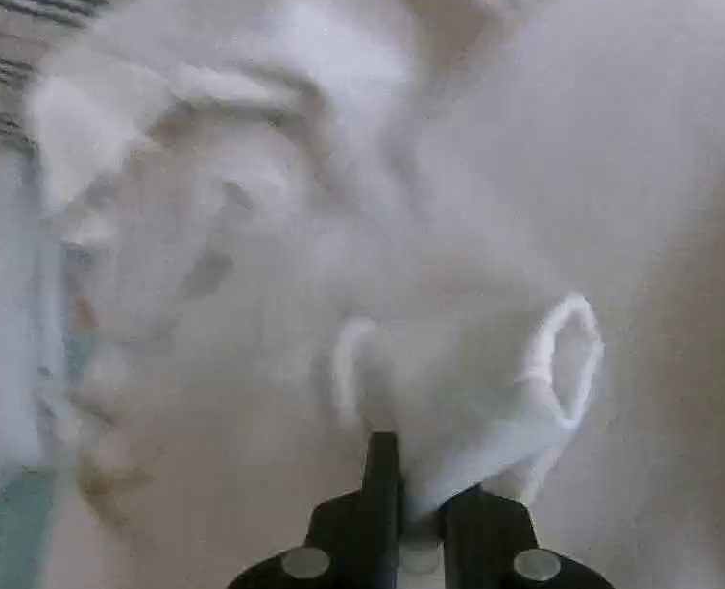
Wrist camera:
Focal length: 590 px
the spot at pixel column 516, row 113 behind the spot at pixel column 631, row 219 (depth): 1.1 inches.
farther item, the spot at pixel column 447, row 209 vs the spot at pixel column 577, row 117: The spot at pixel column 447, row 209.
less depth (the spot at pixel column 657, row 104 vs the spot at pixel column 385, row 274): The spot at pixel column 657, row 104.
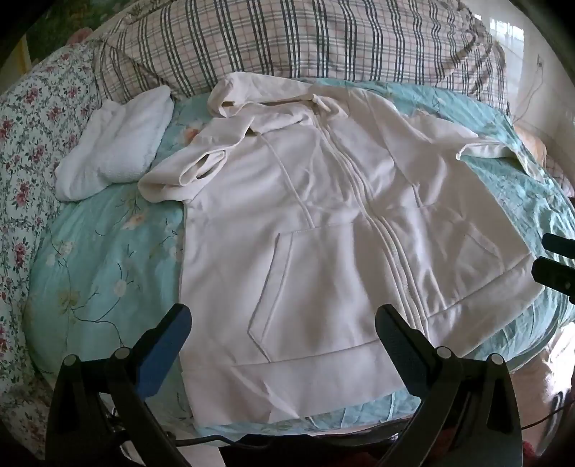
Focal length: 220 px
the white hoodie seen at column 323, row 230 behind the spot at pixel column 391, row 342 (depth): 8.0 inches.
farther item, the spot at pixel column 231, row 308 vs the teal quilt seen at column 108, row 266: The teal quilt seen at column 108, row 266.
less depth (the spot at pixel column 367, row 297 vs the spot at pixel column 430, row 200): The spot at pixel column 367, row 297.
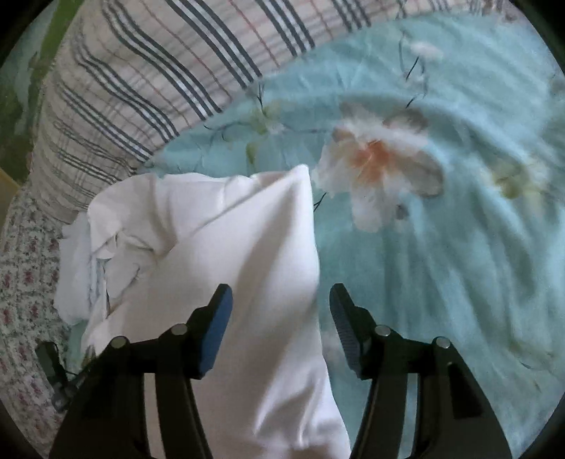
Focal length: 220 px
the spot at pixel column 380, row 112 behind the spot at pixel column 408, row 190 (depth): 0.8 inches.
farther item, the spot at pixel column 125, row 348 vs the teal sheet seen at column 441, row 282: The teal sheet seen at column 441, row 282.
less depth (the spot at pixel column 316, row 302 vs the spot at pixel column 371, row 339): The spot at pixel column 371, row 339.
